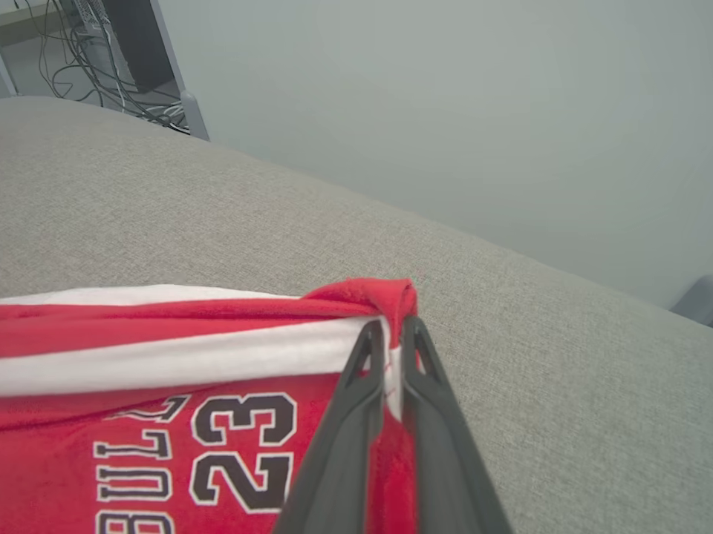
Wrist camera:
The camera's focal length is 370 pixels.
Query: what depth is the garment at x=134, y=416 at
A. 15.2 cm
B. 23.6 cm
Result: A.
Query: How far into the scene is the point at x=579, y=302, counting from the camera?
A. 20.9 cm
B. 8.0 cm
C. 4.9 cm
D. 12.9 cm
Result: A.
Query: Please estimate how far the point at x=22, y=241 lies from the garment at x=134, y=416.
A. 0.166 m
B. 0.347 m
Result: A.
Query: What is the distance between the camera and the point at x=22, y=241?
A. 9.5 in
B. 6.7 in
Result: A.
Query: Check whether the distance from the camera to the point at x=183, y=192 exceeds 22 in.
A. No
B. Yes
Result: A.
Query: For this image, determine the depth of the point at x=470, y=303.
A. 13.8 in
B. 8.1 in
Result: B.
